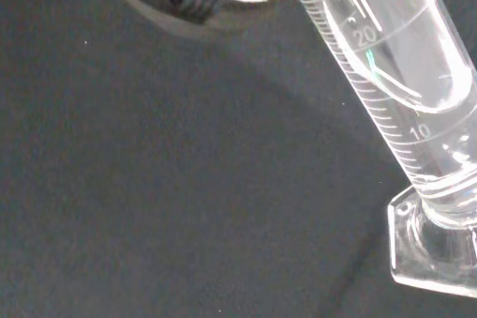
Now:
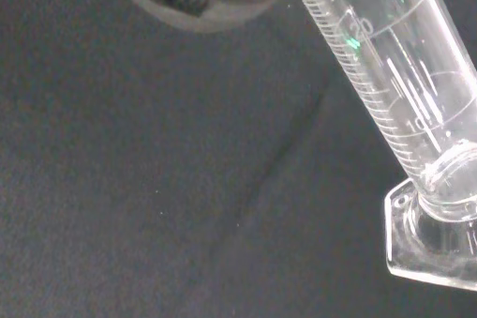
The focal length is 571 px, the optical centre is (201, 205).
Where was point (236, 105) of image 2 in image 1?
[301, 207]
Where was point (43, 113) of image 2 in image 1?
[92, 225]
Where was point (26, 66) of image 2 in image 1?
[75, 178]
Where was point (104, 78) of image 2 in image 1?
[154, 186]
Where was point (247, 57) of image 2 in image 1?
[307, 156]
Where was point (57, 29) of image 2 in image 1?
[105, 141]
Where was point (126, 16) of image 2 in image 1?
[173, 123]
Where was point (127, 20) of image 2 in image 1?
[175, 127]
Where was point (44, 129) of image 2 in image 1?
[93, 243]
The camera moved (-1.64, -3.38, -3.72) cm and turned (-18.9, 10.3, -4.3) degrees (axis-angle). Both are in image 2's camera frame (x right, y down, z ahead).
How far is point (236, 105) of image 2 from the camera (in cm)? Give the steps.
Same point in image 1: (301, 207)
Lens distortion: small
With the camera's turn undone = (301, 207) rotated by (18.9, -10.3, 4.3) degrees = (206, 17)
Parallax in y = 17 - 105 = -88 px
Pixels from centre = 17 - 205 = -188 px
Depth = (focal length * move down - pixels from centre * move ahead) / parallax = (571 * (-3.38) - (-188) * (-3.72)) / (-88) = (-1929.98 - 699.36) / (-88) = -2629.34 / (-88) = 29.9 cm
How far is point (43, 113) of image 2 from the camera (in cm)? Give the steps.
Same point in image 1: (92, 225)
Lens distortion: small
With the camera's turn undone = (92, 225) rotated by (18.9, -10.3, 4.3) degrees = (-22, 13)
Parallax in y = 13 - 113 = -100 px
Pixels from centre = 13 - 205 = -192 px
Depth = (focal length * move down - pixels from centre * move ahead) / parallax = (571 * (-3.38) - (-192) * (-3.72)) / (-100) = (-1929.98 - 714.24) / (-100) = -2644.22 / (-100) = 26.4 cm
